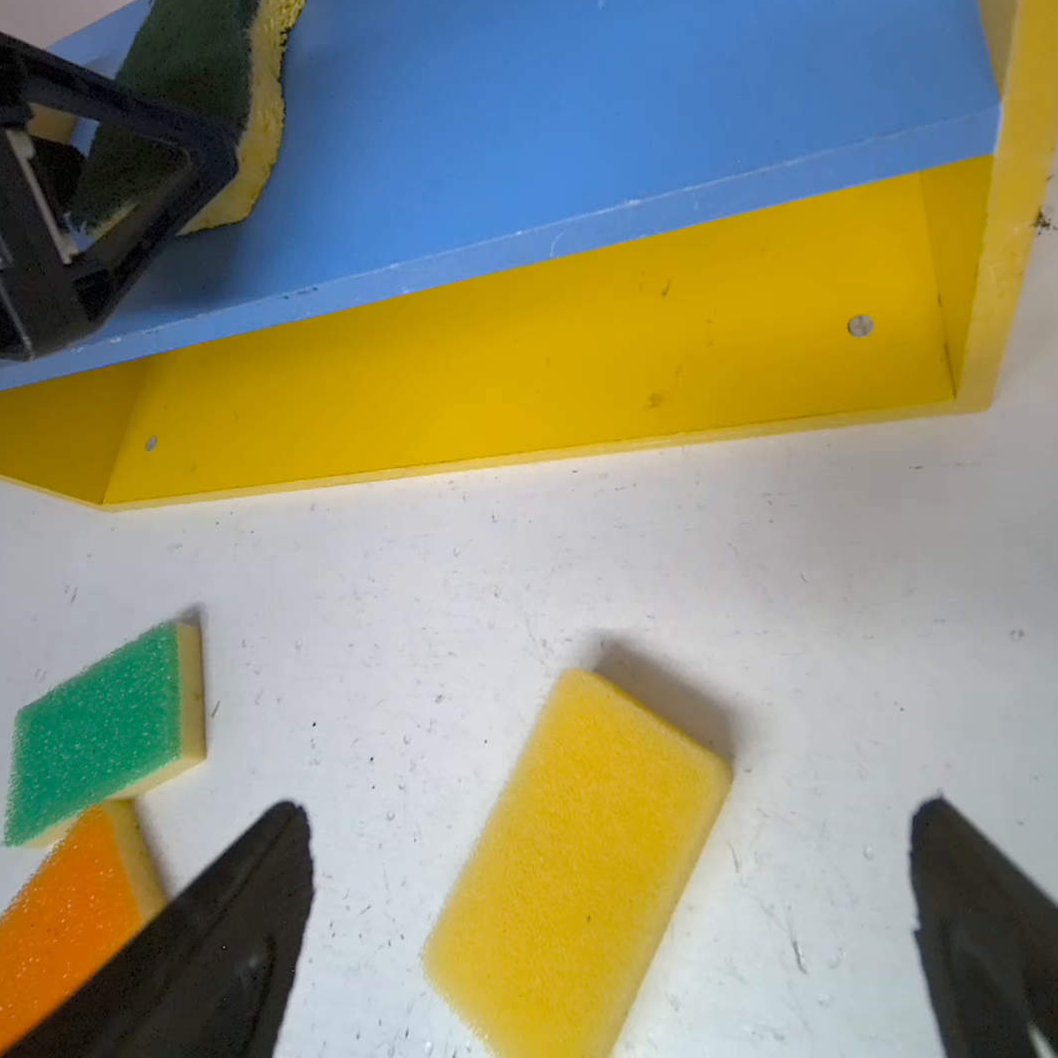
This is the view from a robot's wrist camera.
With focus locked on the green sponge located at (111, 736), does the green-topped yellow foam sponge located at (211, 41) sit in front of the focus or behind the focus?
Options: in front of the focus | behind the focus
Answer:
in front of the focus
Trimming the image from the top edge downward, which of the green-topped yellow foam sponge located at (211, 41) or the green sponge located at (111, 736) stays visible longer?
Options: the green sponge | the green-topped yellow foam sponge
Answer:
the green sponge
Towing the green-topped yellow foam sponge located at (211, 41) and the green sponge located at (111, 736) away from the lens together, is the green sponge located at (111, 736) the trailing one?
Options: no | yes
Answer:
no
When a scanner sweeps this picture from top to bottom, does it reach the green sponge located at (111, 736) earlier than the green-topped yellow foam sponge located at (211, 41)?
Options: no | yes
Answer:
no
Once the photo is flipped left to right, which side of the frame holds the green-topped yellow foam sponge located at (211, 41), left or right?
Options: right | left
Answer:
right
